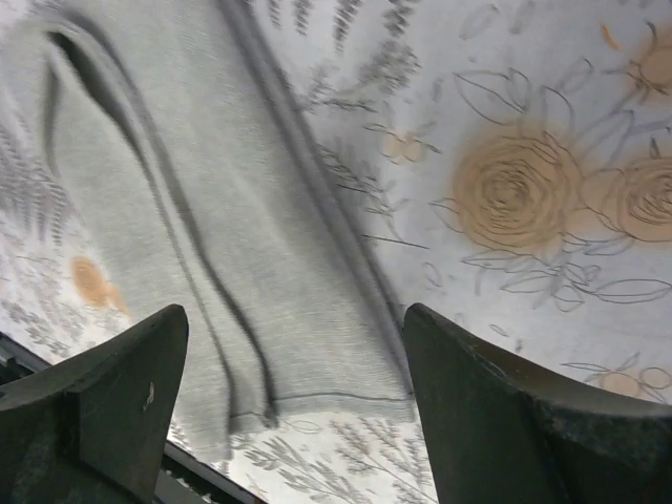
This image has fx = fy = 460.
Q1. Along the approach direction, how far must the gripper still advance to reach the doubled cloth at (149,93) in inches? A rough figure will do. Digits only.
A1. 5

Q2. Does the doubled cloth at (149,93) appear on the right-hand side relative to the gripper? Answer yes or no.
A2. no

